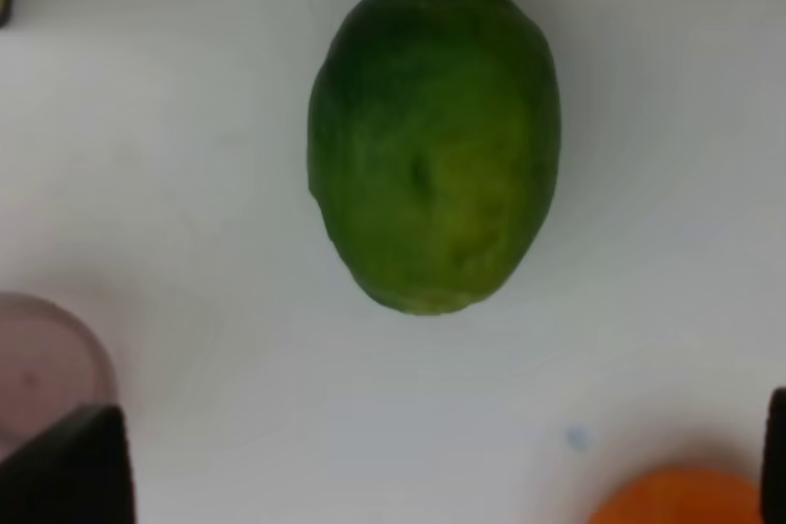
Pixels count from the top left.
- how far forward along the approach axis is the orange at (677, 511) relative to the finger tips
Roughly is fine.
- About 11 cm.
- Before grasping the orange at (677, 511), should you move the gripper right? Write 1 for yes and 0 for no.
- 1
